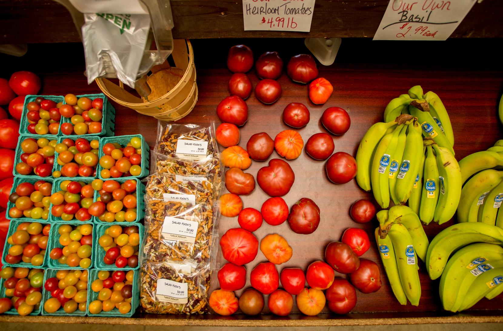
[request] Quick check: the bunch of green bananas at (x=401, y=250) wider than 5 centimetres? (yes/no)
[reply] Yes
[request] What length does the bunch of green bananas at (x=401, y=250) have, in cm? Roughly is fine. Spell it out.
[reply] Twenty-one centimetres
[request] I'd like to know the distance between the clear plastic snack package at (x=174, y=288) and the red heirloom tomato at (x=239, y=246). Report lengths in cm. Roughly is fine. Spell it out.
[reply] Sixteen centimetres
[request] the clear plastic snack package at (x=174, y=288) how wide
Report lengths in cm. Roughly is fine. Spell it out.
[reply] Fifteen centimetres
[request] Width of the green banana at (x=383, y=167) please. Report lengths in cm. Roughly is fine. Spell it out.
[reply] Four centimetres
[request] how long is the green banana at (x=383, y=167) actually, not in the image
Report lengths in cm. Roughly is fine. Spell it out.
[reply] Eighteen centimetres
